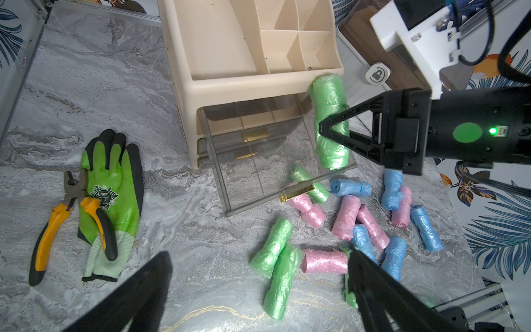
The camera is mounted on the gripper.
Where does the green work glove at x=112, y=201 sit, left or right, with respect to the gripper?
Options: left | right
left
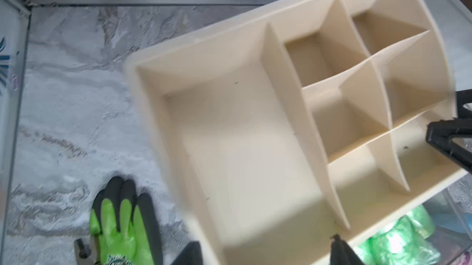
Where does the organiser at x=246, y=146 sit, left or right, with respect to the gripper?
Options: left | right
left
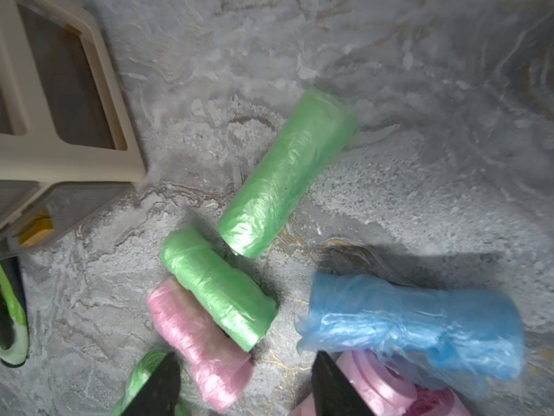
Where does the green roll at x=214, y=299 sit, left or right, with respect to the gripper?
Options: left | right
left
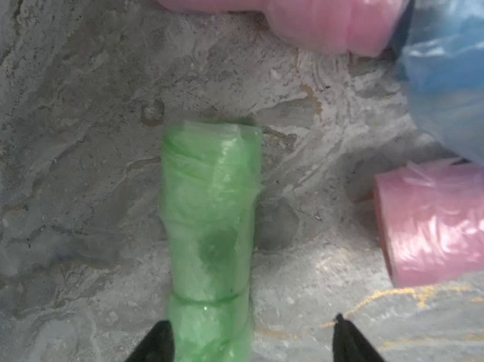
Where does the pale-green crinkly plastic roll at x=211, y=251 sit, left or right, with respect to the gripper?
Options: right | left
left
